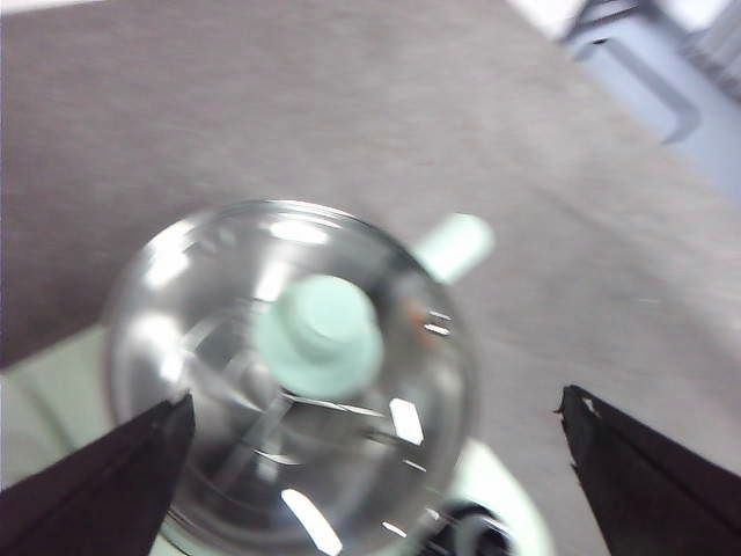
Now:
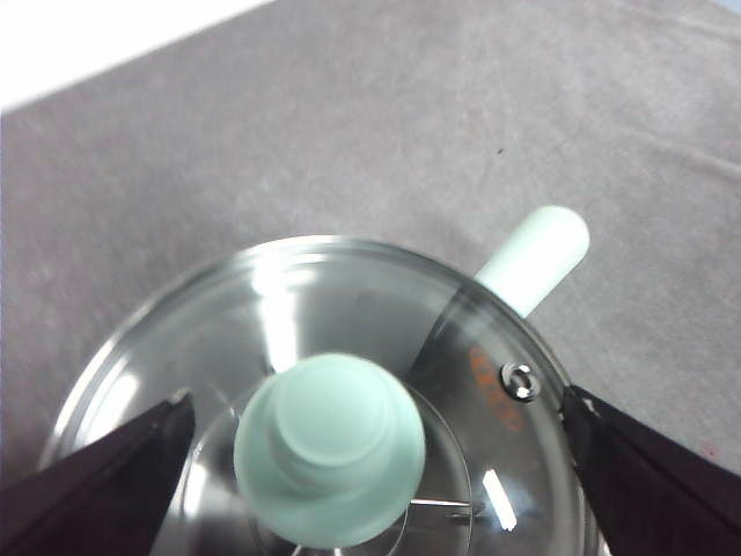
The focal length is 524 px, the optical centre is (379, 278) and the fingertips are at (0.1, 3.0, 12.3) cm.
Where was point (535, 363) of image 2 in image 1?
[451, 315]
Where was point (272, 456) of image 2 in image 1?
[288, 337]
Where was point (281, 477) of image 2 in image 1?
[290, 352]
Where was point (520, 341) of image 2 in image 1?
[441, 300]
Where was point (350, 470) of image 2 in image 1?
[344, 347]
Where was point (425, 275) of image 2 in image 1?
[378, 245]
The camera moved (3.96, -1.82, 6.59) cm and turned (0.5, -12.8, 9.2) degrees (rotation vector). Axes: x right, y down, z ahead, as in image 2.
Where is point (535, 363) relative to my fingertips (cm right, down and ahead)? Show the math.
Match in image 1: (451, 315)
Lens distortion: small
Corrected for the turn = (451, 315) rotated by (-0.5, 12.8, -9.2) degrees = (582, 299)
Shift in y = 299 - 363 = -64 px
Pixels from centre = 299 - 278 = 21 px
Depth = (focal length · move down - pixels from centre · move ahead) / shift = (524 · (-1.82) - 21 · 6.59) / (-64) = (-953.68 - 138.39) / (-64) = -1092.07 / (-64) = 17.1 cm
Right of the camera = (x - centre x) · depth / focal length = (535 - 379) · 17.1 / 524 = 5.1 cm
Down from the camera = (y - centre y) · depth / focal length = (363 - 278) · 17.1 / 524 = 2.8 cm
Offset = (right, down, depth) - fingertips = (5.1, 2.8, 17.1) - (0.1, 3.0, 12.3) = (5.0, -0.2, 4.8) cm
Between the fingers? no
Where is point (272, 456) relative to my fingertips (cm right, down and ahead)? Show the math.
Match in image 1: (288, 337)
Lens distortion: small
Corrected for the turn = (288, 337) rotated by (-0.5, 12.8, -9.2) degrees = (416, 345)
Shift in x = 416 - 272 = 144 px
Pixels from centre = 416 - 379 = 37 px
Depth = (focal length · move right - pixels from centre · move ahead) / shift = (524 · 3.96 - 37 · 6.59) / 144 = (2075.04 - 243.83) / 144 = 1831.21 / 144 = 12.7 cm
Right of the camera = (x - centre x) · depth / focal length = (272 - 379) · 12.7 / 524 = -2.6 cm
Down from the camera = (y - centre y) · depth / focal length = (456 - 278) · 12.7 / 524 = 4.3 cm
Offset = (right, down, depth) - fingertips = (-2.6, 4.3, 12.7) - (0.1, 3.0, 12.3) = (-2.7, 1.3, 0.4) cm
Between the fingers? maybe
